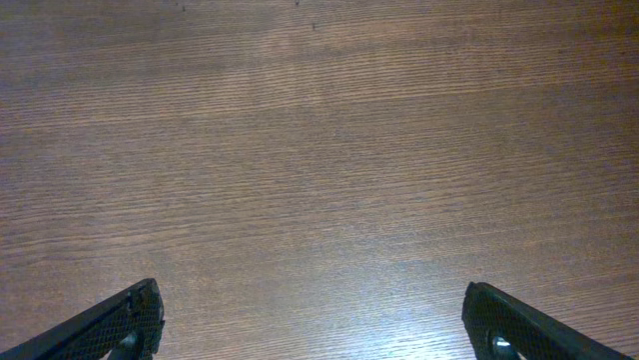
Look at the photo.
Question: Camera-to-spot at (323, 151) range (cm)? Format: JSON
Answer: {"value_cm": 27.7}

Question: camera to the spot at (258, 126) distance pls
I need it in cm. Format: JSON
Answer: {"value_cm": 27.3}

Question: Is the spot at (278, 343) nearer than 40 centimeters to the camera or not? Format: JSON
Answer: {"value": true}

Question: Compare the depth of the spot at (602, 298) and the spot at (156, 309). Which is farther? Format: JSON
Answer: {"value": "spot at (602, 298)"}

Question: Checking: how far is the spot at (99, 43) from my camera right now (cm)? Format: JSON
Answer: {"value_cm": 26.5}

